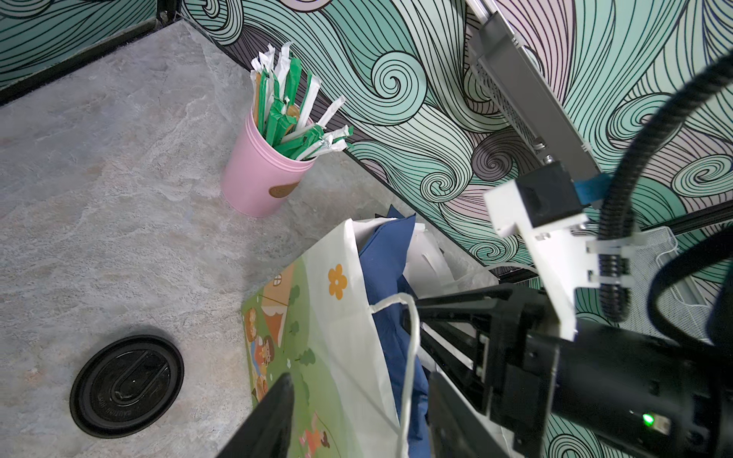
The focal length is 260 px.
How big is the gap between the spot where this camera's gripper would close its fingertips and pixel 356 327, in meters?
0.090

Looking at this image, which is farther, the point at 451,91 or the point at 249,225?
the point at 451,91

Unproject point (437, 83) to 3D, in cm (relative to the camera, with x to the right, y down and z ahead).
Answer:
(16.6, -31.1, 55.9)

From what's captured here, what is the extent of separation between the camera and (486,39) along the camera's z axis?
0.401m

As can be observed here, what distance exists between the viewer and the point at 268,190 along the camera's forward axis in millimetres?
385

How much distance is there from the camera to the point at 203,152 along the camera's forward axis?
1.422ft

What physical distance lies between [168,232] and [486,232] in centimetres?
84.6

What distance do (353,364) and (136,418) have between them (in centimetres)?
24.5

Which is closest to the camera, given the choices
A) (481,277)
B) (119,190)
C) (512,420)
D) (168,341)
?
(512,420)

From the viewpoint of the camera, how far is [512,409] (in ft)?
0.463

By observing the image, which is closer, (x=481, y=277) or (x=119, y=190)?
(x=119, y=190)

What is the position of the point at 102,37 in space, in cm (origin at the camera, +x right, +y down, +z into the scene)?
(-44.3, -31.9, 44.1)

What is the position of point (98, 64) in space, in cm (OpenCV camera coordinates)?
(-39.2, -24.0, 38.3)

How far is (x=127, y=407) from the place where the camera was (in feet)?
0.831

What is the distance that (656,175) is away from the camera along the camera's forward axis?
1.970 feet

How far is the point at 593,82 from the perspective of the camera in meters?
0.498

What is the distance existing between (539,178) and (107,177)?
47.7 cm

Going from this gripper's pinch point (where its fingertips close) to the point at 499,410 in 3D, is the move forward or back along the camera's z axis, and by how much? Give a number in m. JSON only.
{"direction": "forward", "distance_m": 0.054}

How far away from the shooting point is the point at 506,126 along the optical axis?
0.597 metres

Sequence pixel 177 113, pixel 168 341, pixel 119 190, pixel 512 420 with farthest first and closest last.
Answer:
pixel 177 113, pixel 119 190, pixel 168 341, pixel 512 420

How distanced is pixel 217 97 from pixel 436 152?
510mm

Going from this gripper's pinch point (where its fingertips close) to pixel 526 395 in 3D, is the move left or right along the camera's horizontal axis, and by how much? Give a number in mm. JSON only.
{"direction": "right", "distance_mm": 89}

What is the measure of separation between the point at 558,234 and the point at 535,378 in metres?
0.072

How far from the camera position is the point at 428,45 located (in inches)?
20.12

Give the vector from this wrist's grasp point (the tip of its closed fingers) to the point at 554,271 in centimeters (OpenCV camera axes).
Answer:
(10.4, -3.3, 4.3)

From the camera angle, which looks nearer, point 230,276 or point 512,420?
point 512,420

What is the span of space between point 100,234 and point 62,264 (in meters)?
0.045
